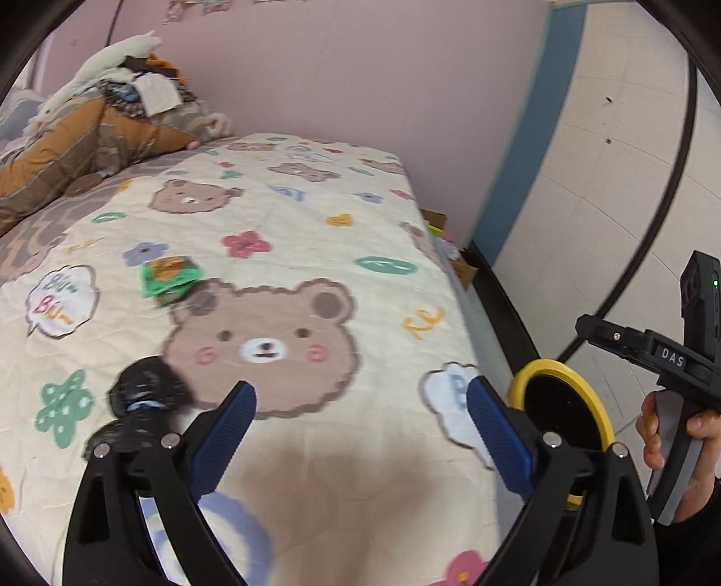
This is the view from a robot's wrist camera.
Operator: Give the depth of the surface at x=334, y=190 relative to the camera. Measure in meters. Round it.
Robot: Somewhere near 0.70 m.
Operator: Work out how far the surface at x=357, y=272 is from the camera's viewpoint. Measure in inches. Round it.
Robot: The camera is 16 in from the surface at x=357, y=272.
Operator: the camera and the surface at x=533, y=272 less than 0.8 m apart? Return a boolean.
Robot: false
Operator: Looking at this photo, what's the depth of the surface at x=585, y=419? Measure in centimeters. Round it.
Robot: Around 37 cm.
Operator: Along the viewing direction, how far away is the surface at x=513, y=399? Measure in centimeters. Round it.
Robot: Estimated at 33 cm.
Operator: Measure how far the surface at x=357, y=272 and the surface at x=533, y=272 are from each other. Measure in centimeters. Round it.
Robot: Just about 108 cm.
